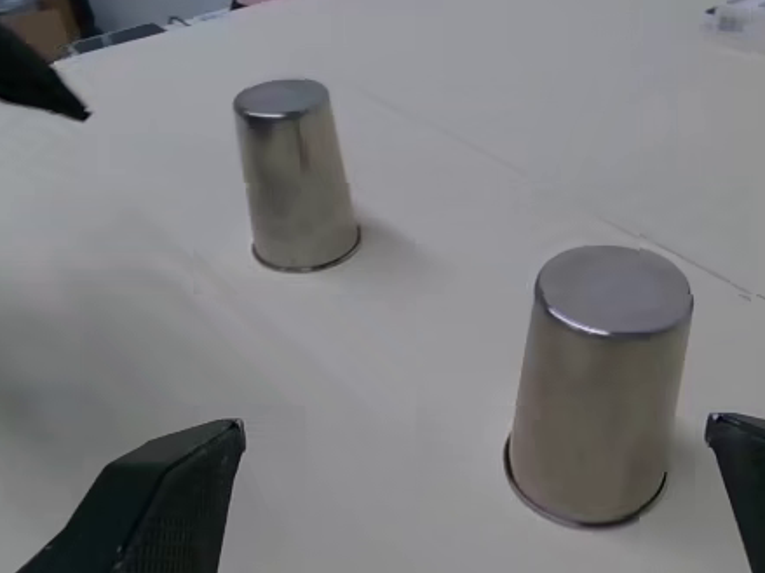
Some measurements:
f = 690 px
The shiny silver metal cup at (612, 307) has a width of 47 millimeters.
